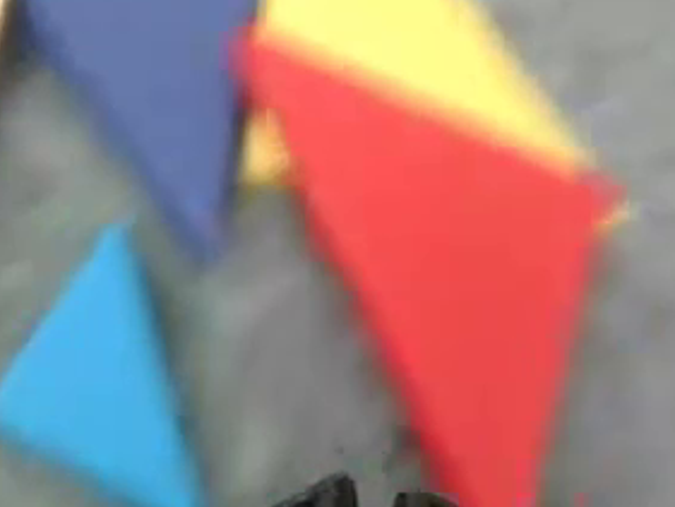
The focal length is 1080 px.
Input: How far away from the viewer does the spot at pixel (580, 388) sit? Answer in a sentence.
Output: The spot at pixel (580, 388) lies at roughly 18.5 cm from the camera.
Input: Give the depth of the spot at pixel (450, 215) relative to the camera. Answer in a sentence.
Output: The estimated depth of the spot at pixel (450, 215) from the camera is 17.8 cm.
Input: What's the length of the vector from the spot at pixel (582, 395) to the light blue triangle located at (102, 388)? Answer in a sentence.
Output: The segment joining the spot at pixel (582, 395) and the light blue triangle located at (102, 388) has a length of 8.2 cm.
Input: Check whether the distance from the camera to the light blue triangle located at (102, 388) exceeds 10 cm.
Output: Yes.
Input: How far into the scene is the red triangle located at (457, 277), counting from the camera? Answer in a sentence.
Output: The red triangle located at (457, 277) has a depth from the camera of 17.4 cm.
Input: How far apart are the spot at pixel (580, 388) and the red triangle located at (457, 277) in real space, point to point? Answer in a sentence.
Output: The actual distance between the spot at pixel (580, 388) and the red triangle located at (457, 277) is close to 3.2 cm.
